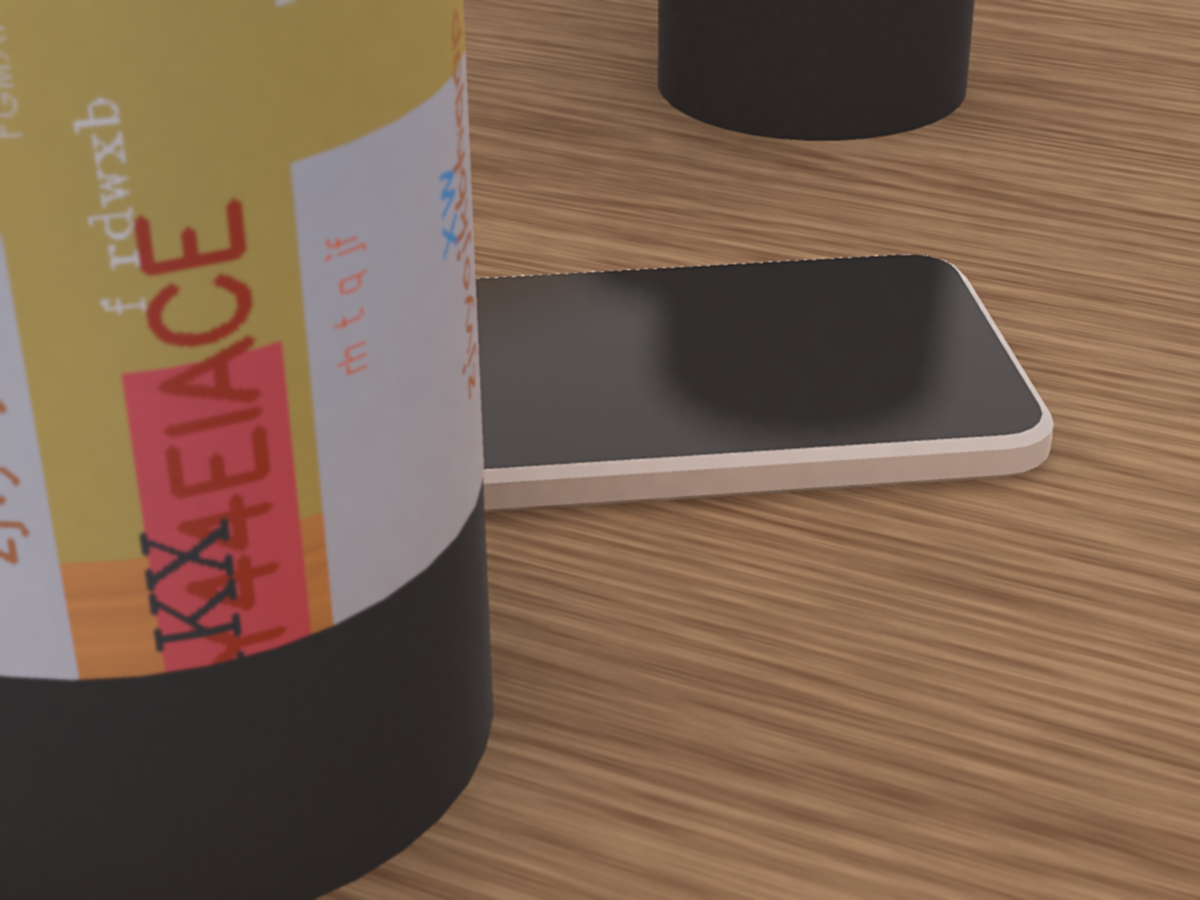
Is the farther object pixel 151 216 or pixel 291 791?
pixel 291 791

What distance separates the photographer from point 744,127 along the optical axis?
471 mm

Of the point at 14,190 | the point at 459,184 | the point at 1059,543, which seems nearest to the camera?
the point at 14,190

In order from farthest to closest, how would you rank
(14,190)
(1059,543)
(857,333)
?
1. (857,333)
2. (1059,543)
3. (14,190)

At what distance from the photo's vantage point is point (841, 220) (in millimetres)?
430

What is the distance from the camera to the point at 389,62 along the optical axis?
0.697 ft

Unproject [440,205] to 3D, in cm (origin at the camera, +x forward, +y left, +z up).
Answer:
(23.0, 1.8, 2.8)

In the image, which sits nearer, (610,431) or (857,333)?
(610,431)

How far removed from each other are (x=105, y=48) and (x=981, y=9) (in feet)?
1.296

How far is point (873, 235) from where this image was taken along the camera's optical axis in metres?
0.423

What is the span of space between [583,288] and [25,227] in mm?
192

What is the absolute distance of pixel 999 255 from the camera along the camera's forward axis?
1.358 ft

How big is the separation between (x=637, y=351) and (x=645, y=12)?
21.2 cm

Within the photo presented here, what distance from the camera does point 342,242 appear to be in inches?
8.47

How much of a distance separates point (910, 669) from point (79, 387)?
0.136 meters

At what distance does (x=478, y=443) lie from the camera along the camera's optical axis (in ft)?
0.849

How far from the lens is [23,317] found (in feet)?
0.670

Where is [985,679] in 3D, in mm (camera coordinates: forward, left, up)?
(292, -56, -33)

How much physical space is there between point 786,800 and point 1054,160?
23.2 cm

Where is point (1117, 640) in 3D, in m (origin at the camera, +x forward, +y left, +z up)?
(0.300, -0.077, -0.028)

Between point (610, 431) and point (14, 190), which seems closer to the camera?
point (14, 190)

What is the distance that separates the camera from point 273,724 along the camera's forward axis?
238 mm
